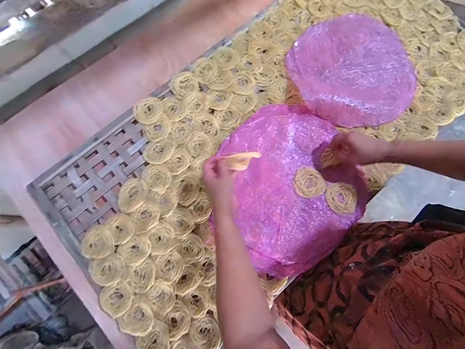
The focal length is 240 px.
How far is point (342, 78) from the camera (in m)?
0.63
